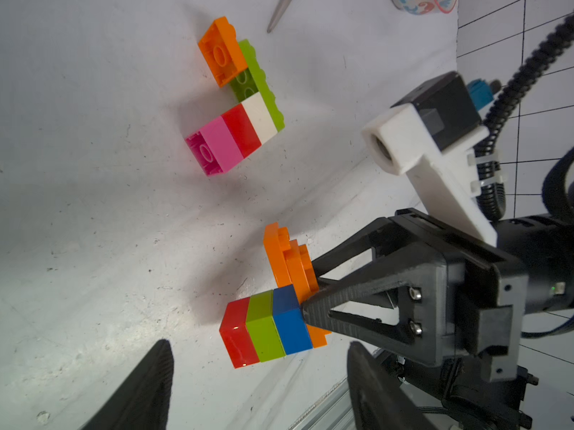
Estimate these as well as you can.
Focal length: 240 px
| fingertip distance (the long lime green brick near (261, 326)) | 2.5 in |
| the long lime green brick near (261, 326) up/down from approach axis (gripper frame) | down: 1.7 in |
